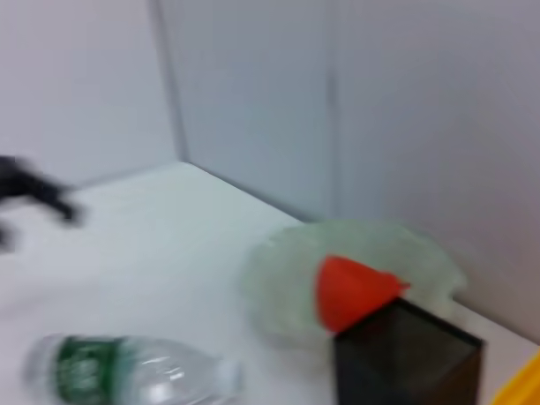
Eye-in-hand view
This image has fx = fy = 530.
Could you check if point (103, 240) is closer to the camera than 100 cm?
yep
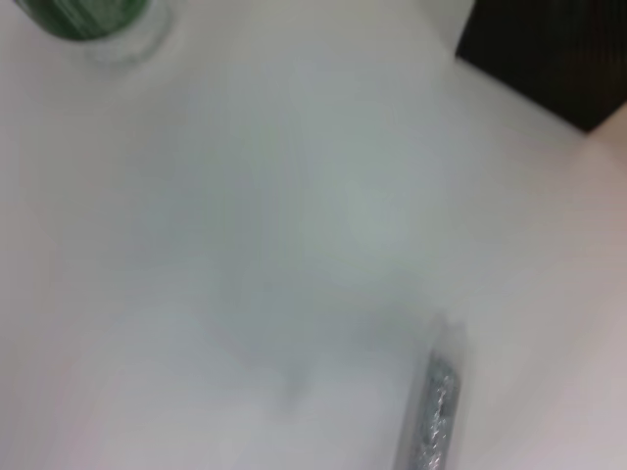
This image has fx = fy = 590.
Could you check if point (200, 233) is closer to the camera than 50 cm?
yep
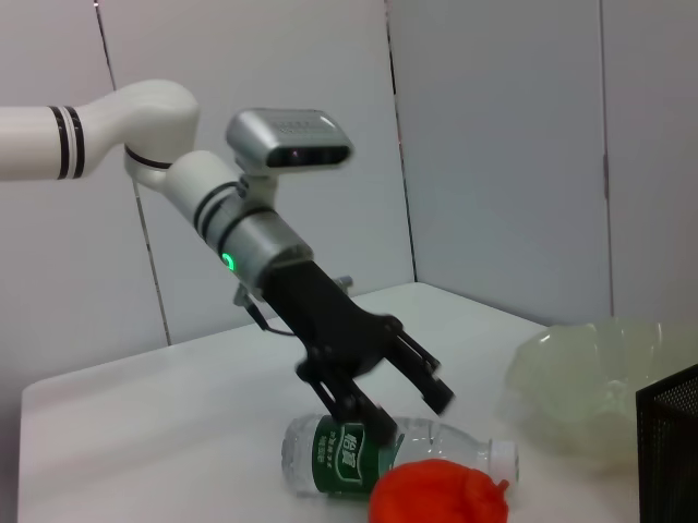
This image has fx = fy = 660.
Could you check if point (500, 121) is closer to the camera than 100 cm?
yep
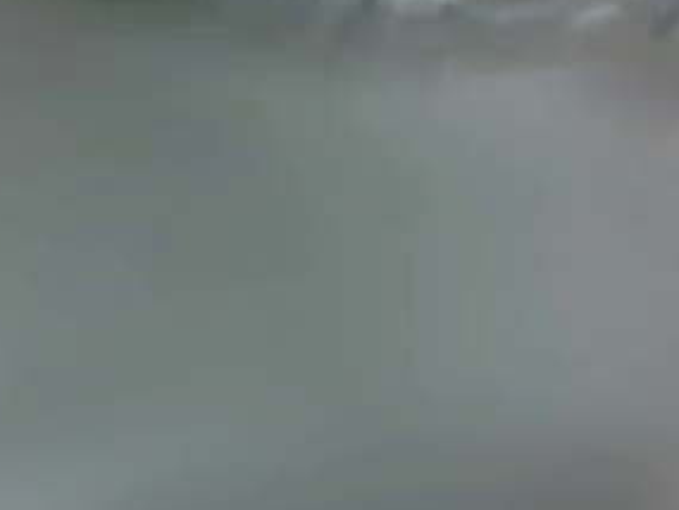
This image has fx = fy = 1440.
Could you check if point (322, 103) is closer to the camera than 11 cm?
nope
